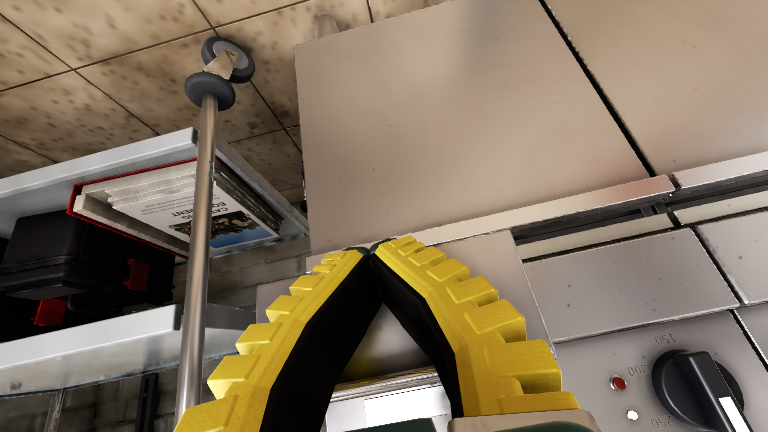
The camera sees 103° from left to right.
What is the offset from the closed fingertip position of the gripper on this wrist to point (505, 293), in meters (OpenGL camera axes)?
(0.059, -0.009, -0.002)

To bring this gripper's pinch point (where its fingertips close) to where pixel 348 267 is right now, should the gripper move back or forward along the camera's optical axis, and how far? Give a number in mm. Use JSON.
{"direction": "back", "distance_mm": 18}

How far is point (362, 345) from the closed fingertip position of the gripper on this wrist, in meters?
0.034

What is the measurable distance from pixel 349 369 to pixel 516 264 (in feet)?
0.297

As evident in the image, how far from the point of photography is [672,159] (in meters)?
0.344

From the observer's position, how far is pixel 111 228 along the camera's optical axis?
0.618 m

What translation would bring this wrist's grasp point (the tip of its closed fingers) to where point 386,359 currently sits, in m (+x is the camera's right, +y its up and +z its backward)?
(0.004, -0.038, 0.001)

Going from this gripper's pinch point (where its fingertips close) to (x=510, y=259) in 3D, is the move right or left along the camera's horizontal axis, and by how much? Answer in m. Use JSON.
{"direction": "right", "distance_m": 0.063}

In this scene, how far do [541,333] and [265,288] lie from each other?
0.132m

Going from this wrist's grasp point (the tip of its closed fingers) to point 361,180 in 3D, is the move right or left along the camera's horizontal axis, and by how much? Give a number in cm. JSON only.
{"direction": "left", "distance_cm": 2.6}

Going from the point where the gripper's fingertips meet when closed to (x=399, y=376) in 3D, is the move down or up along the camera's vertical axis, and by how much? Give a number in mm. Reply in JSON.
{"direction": "down", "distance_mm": 35}

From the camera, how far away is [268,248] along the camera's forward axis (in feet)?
3.943

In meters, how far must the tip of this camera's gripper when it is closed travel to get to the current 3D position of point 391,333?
0.029

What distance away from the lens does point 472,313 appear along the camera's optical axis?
0.078 meters

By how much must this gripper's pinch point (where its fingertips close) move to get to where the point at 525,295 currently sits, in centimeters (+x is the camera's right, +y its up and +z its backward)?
(6.7, -1.0, 0.0)

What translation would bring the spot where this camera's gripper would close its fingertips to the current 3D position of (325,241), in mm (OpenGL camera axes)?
(-68, -5, -237)

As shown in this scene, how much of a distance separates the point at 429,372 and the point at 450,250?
0.188ft

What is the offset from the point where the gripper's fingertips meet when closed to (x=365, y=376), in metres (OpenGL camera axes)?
(-0.005, -0.045, 0.002)

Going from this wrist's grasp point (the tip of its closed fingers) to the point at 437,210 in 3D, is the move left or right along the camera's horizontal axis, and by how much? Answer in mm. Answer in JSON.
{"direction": "right", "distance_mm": 67}

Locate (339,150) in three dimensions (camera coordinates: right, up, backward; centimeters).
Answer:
(-6.1, 9.0, -42.4)
